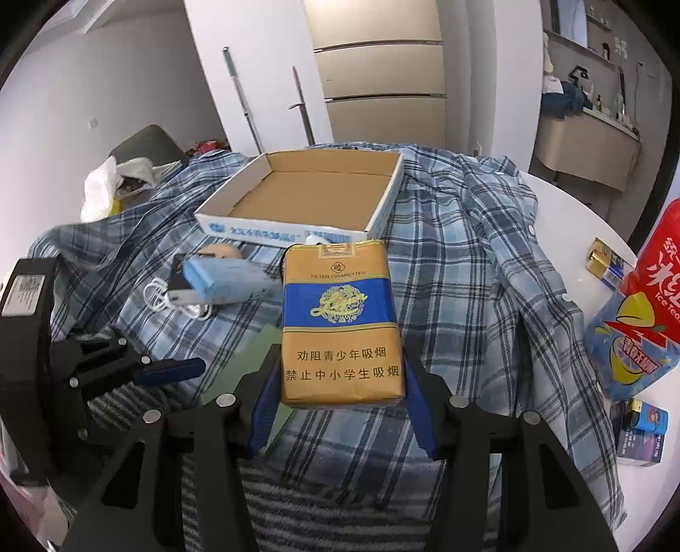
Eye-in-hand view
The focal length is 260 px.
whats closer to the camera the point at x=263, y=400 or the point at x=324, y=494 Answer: point at x=263, y=400
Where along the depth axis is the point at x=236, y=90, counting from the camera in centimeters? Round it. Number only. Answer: 130
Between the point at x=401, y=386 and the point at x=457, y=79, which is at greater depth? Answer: point at x=457, y=79
